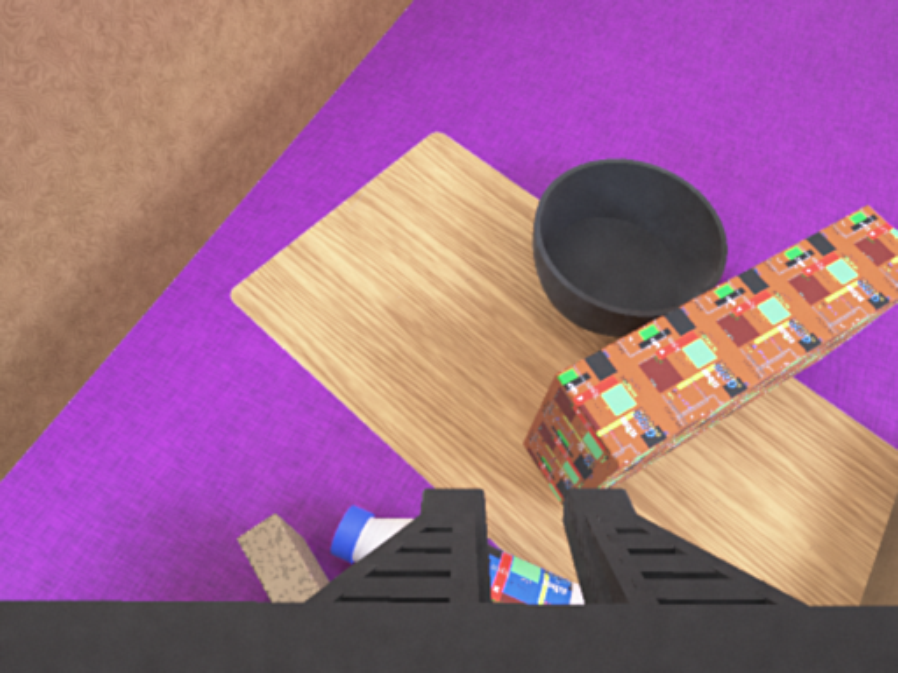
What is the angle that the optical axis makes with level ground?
63 deg
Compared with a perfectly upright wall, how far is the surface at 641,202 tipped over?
15 deg
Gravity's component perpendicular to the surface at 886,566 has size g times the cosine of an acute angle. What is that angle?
90 deg
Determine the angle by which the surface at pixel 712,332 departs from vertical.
90 deg
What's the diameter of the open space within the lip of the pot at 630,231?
12.8 centimetres
